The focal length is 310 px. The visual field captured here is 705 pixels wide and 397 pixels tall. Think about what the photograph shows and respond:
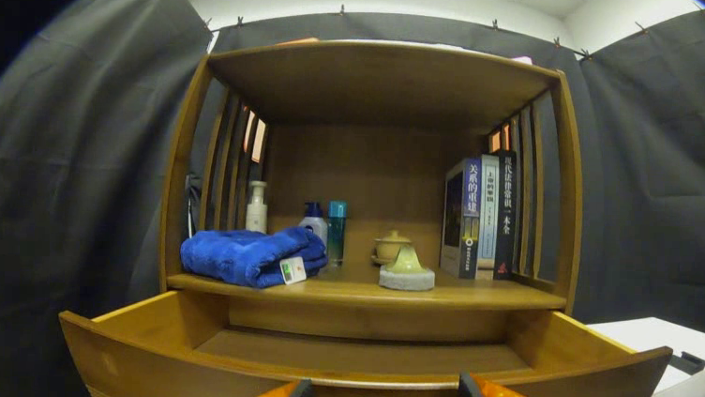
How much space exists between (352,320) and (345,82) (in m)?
0.47

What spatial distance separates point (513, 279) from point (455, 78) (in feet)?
1.37

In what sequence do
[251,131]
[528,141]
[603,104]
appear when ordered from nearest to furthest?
[528,141] → [251,131] → [603,104]

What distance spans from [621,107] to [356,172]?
133.8cm

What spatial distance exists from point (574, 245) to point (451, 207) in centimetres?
30.8

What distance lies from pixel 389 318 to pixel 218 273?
273 mm

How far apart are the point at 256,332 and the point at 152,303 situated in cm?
21.9

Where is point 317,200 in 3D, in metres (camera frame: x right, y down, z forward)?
(-0.084, 0.003, 0.736)

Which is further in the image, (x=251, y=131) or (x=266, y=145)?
(x=266, y=145)

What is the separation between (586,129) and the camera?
106.9 centimetres

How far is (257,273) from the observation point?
0.33 metres

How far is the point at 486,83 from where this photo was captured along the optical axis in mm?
454

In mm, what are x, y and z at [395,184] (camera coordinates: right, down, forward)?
(99, -40, 724)

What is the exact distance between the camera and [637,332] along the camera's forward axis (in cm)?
44.3

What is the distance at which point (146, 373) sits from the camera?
0.14 metres

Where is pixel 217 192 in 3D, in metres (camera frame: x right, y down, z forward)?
(-0.243, -0.022, 0.522)

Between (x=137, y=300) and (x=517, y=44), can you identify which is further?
(x=517, y=44)

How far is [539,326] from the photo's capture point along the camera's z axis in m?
0.32

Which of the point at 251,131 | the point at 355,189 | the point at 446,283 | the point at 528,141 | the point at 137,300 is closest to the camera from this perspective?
the point at 446,283

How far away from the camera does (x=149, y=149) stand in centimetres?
97.0

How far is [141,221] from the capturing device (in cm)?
92.4

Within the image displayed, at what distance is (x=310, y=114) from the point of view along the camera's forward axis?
2.256 feet

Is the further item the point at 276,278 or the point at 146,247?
the point at 146,247
